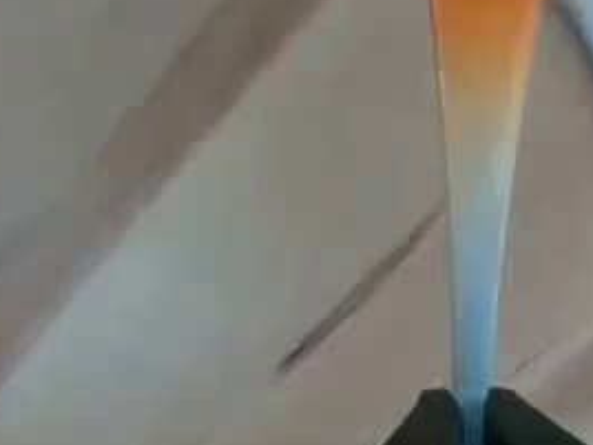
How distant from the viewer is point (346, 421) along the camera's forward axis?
0.454ft

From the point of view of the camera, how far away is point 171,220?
0.390 ft

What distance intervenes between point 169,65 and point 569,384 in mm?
96

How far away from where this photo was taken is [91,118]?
0.112 metres

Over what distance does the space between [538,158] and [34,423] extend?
102 mm

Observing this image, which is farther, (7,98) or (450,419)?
(7,98)

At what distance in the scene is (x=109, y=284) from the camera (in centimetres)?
12.3

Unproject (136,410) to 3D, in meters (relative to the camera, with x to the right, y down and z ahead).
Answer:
(-0.029, 0.035, 0.135)

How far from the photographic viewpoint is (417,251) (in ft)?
0.401

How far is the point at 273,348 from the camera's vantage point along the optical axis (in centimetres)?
13.0

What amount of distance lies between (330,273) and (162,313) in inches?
1.16

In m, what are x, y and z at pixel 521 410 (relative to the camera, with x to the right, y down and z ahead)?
(0.030, 0.025, 0.091)

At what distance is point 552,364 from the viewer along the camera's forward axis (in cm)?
13.7

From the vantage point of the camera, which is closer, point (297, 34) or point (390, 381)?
point (297, 34)

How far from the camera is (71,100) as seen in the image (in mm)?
111

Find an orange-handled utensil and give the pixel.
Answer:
(485, 27)

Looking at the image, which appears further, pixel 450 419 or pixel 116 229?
pixel 116 229

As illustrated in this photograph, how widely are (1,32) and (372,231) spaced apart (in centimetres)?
6.0
